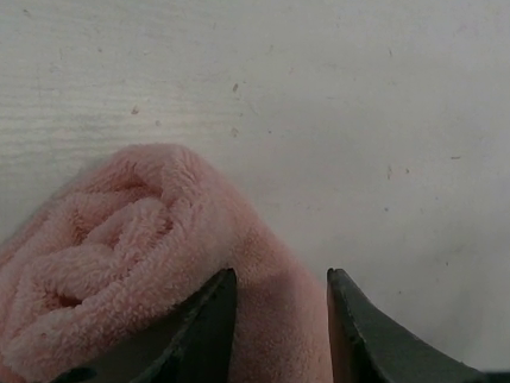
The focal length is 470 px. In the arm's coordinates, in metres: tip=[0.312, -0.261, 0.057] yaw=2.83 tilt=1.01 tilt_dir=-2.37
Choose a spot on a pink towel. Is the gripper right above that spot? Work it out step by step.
Pink towel: at (131, 238)
Spot straight below the gripper: (261, 272)
Offset right in the image ~ -0.044 m
Offset up in the image ~ 0.013 m
Image right, in the arm's axes = (cos(yaw), sin(yaw)) = (cos(2.83), sin(2.83)) = (-0.952, 0.307)
Image up, in the arm's axes = (-sin(yaw), cos(yaw)) = (-0.307, -0.952)
Move = offset right * image right + offset up * image up = -0.044 * (-0.952, 0.307) + 0.013 * (-0.307, -0.952) = (0.038, -0.026) m
Target = tip + move = (0.312, -0.261) + (0.038, -0.026) = (0.350, -0.287) m
Length of the move = sqrt(0.038**2 + (-0.026)**2) = 0.046 m
Lined up (within 0.02 m)? 0.046 >= 0.02, so no
